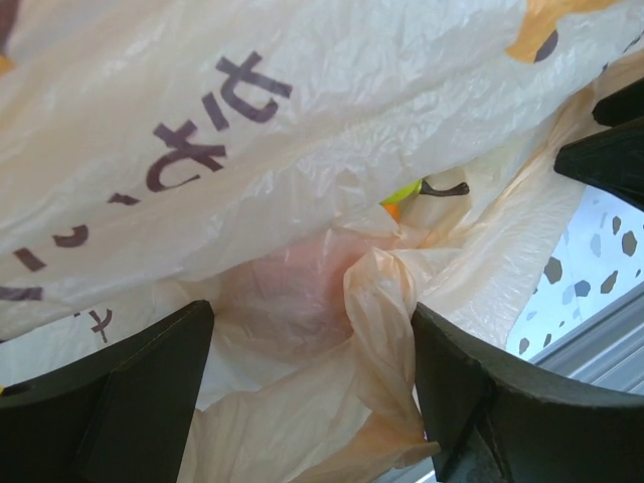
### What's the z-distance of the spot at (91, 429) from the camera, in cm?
7.2 centimeters or so.

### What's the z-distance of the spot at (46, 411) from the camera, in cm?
6.1 centimeters or so.

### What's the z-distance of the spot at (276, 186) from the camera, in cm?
13.4 centimeters or so.

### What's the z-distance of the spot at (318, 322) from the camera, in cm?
14.2 centimeters or so.

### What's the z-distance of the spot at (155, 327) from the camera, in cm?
11.2 centimeters or so.

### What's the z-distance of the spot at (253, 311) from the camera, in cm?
14.1 centimeters or so.

